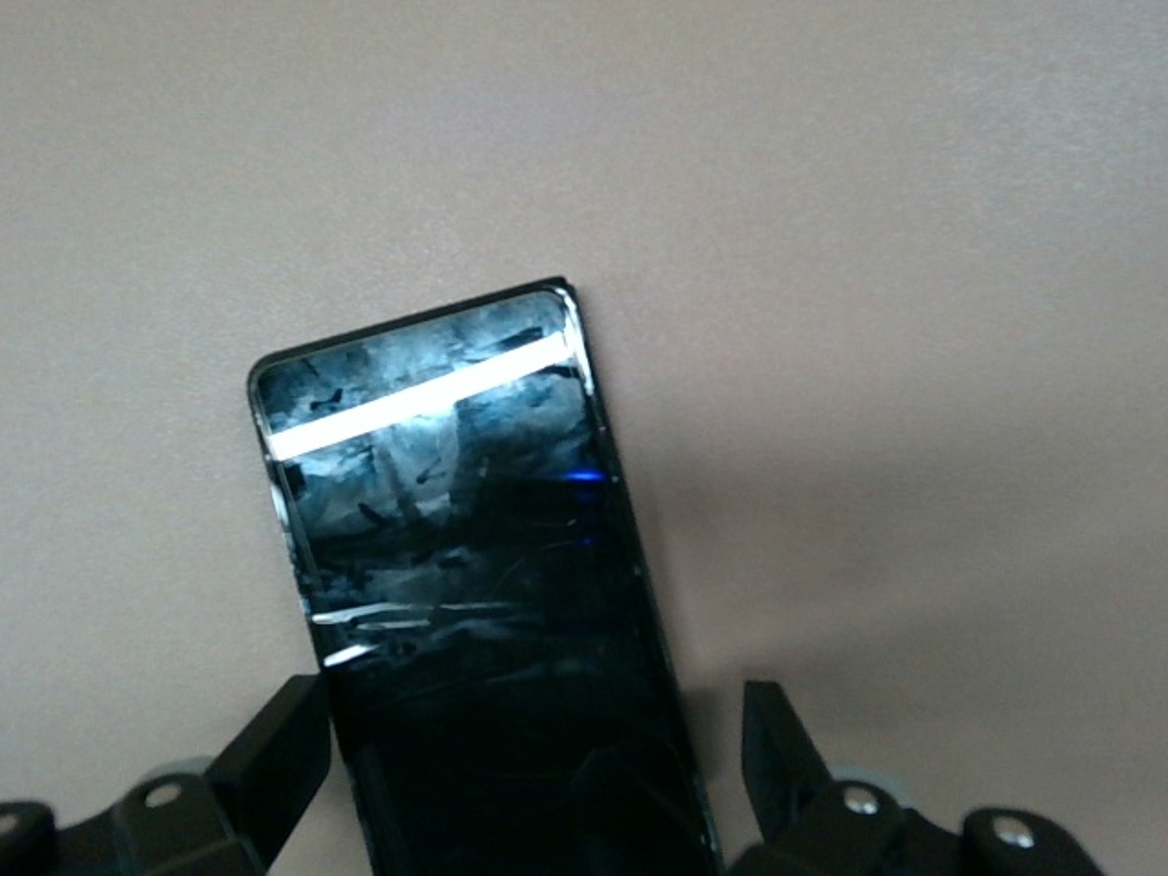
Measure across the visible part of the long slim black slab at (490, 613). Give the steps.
Physical size ~ 7.1 cm
Edge pixels: (318, 660), (646, 572)
Size in pixels = sqrt((646 - 318)**2 + (660 - 572)**2) = 340 px
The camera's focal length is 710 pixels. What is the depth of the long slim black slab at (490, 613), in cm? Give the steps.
Distance from the camera = focal length * physical size / size in pixels = 710 * 7.1 / 340 = 14.8 cm
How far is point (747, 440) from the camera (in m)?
0.16
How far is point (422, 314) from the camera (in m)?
0.15
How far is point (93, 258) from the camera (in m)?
0.16
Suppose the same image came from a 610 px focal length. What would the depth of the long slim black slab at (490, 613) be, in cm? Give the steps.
Distance from the camera = focal length * physical size / size in pixels = 610 * 7.1 / 340 = 12.7 cm
